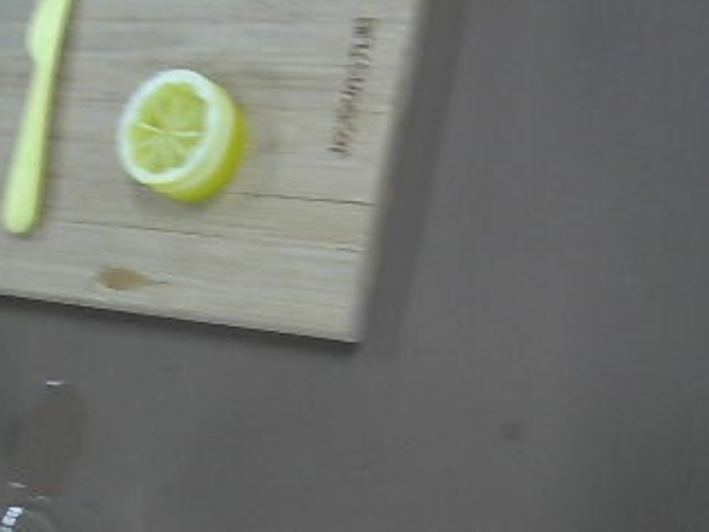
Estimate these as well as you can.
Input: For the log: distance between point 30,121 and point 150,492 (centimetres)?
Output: 21.2 centimetres
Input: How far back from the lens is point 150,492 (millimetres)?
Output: 520 millimetres
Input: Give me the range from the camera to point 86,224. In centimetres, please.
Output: 55.5 centimetres
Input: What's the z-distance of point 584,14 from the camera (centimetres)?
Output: 48.1 centimetres
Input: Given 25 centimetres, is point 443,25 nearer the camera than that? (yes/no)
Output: no
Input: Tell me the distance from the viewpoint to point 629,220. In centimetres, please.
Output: 44.8 centimetres
